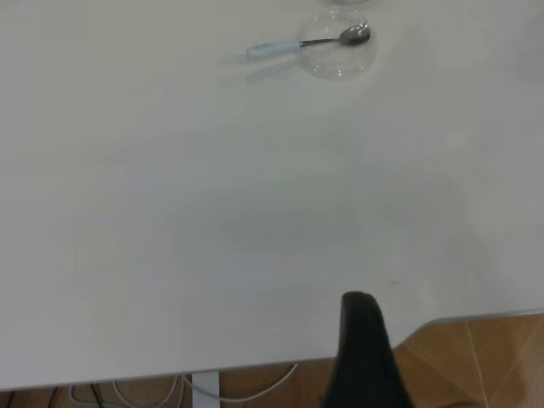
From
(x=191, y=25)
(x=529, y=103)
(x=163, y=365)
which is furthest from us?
(x=191, y=25)

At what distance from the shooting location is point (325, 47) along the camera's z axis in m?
0.570

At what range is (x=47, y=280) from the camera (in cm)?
47.7

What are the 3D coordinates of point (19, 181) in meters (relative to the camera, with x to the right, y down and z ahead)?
(-0.255, -0.029, 0.521)

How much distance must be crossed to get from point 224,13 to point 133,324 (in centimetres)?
36.1

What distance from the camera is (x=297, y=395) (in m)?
1.173

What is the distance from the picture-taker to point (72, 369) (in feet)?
1.454

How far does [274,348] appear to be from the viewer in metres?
0.441

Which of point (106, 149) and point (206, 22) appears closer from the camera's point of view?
point (106, 149)

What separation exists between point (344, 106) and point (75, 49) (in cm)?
30.7

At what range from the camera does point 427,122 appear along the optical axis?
52.5 centimetres

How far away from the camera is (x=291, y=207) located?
494mm

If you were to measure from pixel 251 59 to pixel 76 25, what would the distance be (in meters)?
0.208

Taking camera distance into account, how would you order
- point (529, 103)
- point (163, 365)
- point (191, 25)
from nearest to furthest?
point (163, 365), point (529, 103), point (191, 25)

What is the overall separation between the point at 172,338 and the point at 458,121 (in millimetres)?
344

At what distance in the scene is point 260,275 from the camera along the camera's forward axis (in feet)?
1.536

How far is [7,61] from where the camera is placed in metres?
0.583

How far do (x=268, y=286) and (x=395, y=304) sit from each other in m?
0.112

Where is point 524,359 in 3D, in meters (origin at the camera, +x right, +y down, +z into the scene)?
(0.551, 0.333, 1.173)

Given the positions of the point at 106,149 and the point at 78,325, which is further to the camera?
the point at 106,149

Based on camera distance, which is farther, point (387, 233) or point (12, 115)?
point (12, 115)

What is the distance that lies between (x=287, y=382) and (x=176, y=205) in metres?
0.802

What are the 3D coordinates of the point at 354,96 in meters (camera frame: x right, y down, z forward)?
(0.079, -0.119, 0.543)
